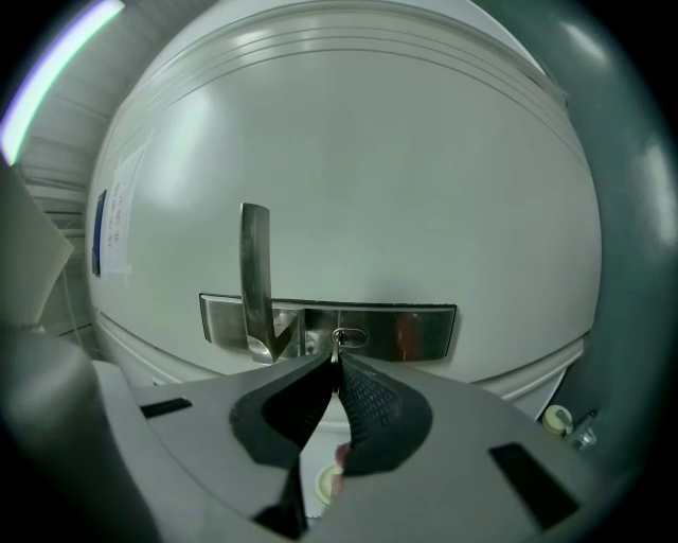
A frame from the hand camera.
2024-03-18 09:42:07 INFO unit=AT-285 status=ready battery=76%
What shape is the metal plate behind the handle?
A long rectangle
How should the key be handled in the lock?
Turn it gently, without forcing it
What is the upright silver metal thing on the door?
A door handle
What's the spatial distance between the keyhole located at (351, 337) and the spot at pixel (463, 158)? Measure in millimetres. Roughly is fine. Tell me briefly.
I get 269 mm.
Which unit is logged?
AT-285
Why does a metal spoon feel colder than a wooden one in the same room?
Metal conducts heat away from your hand faster than wood does.
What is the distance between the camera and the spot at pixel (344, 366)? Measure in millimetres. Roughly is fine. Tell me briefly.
91 mm, roughly.
